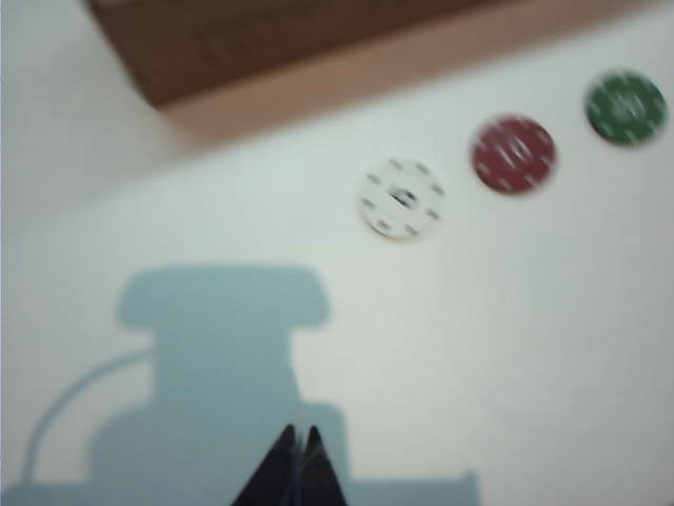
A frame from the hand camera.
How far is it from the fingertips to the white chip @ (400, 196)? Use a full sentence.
The distance separating the white chip @ (400, 196) from the fingertips is 14.4 cm.
